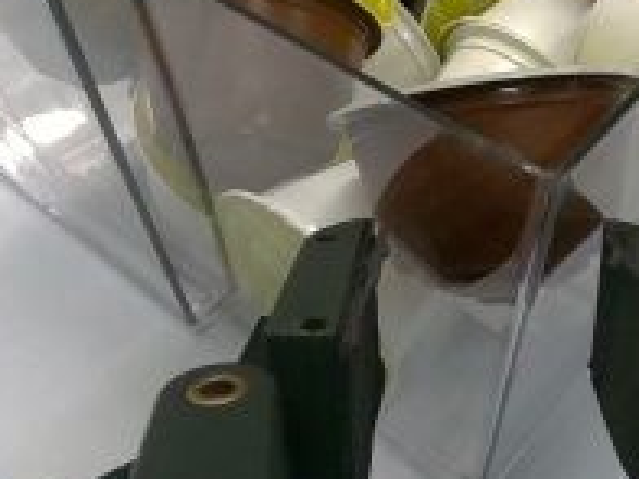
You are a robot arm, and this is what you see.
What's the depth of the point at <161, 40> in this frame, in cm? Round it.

12

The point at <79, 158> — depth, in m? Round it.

0.18

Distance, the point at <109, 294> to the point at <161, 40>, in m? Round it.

0.10

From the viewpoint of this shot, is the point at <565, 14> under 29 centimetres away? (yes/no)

yes

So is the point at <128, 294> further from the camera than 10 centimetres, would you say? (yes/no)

yes

